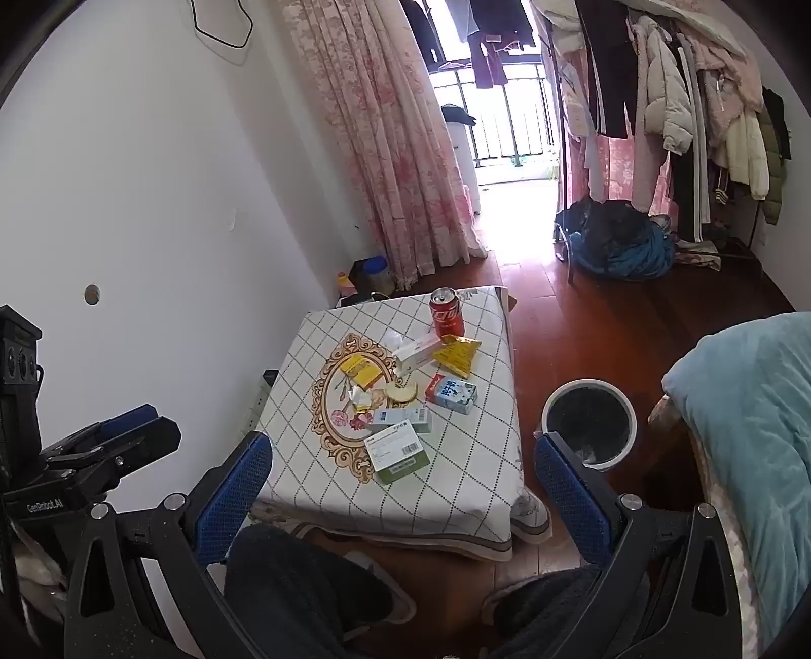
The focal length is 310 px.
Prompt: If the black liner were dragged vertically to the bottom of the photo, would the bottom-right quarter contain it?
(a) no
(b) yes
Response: b

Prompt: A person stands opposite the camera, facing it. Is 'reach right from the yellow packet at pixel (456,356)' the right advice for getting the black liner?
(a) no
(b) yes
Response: a

